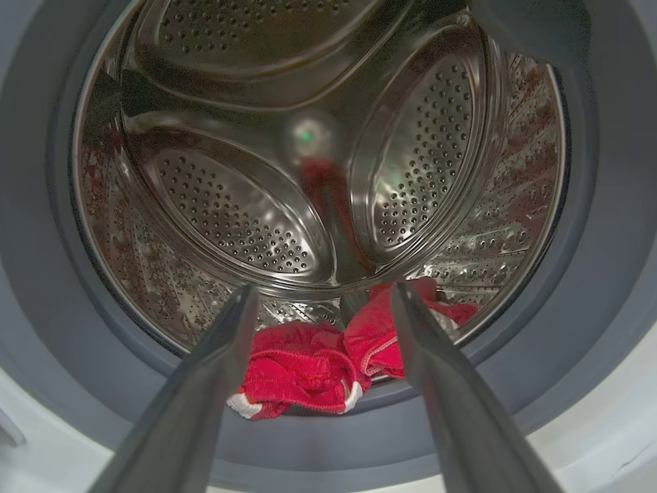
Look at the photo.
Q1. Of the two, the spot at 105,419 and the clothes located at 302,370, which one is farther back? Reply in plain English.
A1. For the spot at 105,419 versus the clothes located at 302,370, the deeper object is the clothes located at 302,370.

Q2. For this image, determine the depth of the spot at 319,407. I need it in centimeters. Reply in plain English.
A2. Relative to the camera, the spot at 319,407 sits at a depth of 25.3 cm.

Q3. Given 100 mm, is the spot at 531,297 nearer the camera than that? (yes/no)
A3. No.

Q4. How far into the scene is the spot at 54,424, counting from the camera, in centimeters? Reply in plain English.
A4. The distance from the camera to the spot at 54,424 is 15.7 cm.

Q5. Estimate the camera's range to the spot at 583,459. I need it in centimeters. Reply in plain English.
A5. Along the camera's viewing axis, the spot at 583,459 is 22.5 cm out.

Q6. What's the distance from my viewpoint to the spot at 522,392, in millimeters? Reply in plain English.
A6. From where the picture was taken, the spot at 522,392 is about 209 mm away.

